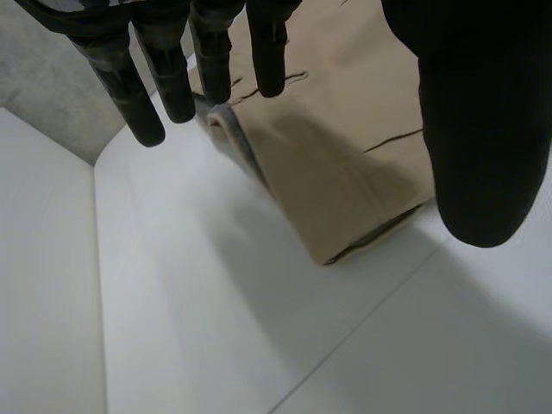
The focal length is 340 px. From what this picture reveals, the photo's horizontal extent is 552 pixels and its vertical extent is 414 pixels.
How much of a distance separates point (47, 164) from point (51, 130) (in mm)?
86

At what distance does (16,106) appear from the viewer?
502 mm

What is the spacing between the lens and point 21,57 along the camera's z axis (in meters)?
0.475

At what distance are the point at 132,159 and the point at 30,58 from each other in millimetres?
202

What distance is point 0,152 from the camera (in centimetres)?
41.9

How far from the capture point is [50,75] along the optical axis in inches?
19.61

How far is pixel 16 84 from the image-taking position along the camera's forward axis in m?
0.488

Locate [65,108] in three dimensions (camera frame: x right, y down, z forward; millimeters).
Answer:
(-331, -160, 527)

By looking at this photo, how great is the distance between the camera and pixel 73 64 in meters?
0.503

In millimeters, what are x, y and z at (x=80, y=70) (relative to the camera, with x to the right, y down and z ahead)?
(-299, -213, 511)

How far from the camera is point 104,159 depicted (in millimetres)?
551

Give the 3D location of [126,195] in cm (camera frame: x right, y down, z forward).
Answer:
(-19.6, -1.9, 43.9)

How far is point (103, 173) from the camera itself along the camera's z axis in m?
0.523

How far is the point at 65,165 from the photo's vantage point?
0.514 metres

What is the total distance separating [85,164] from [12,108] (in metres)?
0.124
